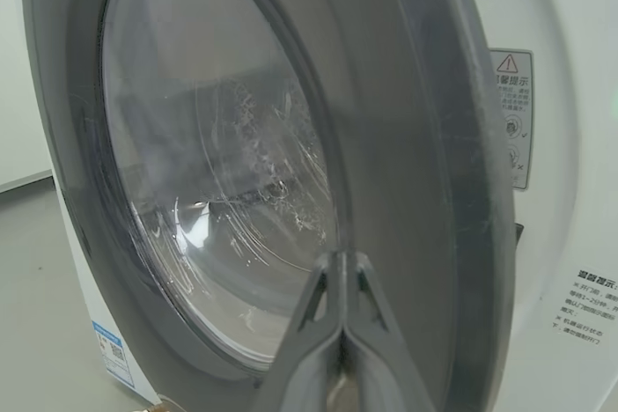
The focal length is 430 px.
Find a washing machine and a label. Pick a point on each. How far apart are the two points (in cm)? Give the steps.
Washing machine: at (481, 110), depth ≈ 13.3 cm
Label: at (512, 62), depth ≈ 23.9 cm
Offset across the image ≈ 8.6 cm
Depth offset = 23.9 − 13.3 = 10.6 cm
Straight-line distance = √(offset across the image² + depth offset²) = √(8.6² + 10.6²) = 13.6 cm
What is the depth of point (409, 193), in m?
0.158
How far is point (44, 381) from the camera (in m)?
0.683
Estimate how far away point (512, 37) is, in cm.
23.4
